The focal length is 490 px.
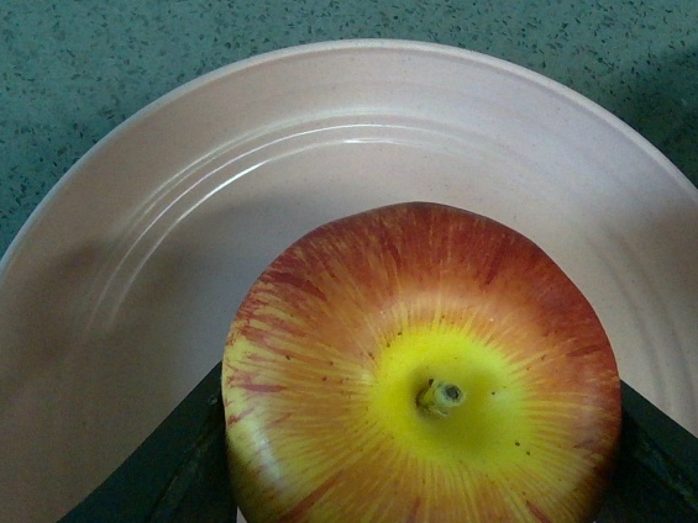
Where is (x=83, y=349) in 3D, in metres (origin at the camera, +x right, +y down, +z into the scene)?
(-0.070, 0.023, 0.130)

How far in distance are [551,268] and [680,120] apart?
0.463 feet

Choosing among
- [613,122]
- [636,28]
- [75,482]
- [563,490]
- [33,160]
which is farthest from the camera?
[636,28]

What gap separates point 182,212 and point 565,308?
110 mm

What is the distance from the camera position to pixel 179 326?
141mm

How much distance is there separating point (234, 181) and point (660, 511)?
0.419 ft

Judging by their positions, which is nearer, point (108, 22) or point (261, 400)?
point (261, 400)

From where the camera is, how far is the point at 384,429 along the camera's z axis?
71 millimetres

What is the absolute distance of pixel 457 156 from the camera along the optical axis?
0.156m

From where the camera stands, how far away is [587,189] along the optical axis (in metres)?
0.146

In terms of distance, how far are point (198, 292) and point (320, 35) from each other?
108mm

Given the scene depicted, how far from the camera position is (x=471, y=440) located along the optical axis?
0.236 feet

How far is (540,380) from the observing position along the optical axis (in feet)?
0.242

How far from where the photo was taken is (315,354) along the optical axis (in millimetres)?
73

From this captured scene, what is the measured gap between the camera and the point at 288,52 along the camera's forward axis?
0.145 meters

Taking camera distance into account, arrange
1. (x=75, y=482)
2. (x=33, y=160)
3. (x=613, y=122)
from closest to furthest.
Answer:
1. (x=75, y=482)
2. (x=613, y=122)
3. (x=33, y=160)

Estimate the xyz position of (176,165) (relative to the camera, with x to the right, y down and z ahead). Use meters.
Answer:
(-0.050, -0.028, 0.143)

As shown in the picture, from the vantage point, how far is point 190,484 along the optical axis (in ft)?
0.219

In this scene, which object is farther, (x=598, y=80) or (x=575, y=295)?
(x=598, y=80)

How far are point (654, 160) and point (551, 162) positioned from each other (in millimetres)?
27

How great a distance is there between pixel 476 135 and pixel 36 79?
0.513ft

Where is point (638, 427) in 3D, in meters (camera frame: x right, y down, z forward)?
(0.044, 0.025, 0.074)

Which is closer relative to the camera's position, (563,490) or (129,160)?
(563,490)
